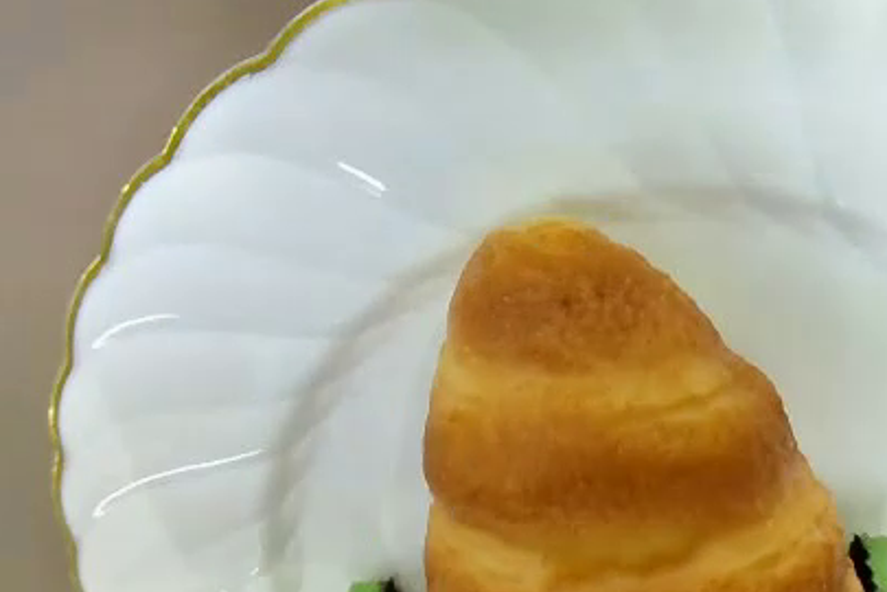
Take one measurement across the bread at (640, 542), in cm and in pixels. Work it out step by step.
Physical size ~ 6.0 cm
Edges: (425, 542), (846, 542)
Size in the image = 846 - 425 = 421 px
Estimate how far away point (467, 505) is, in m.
0.10
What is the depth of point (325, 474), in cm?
12.3
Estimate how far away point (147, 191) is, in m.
0.10
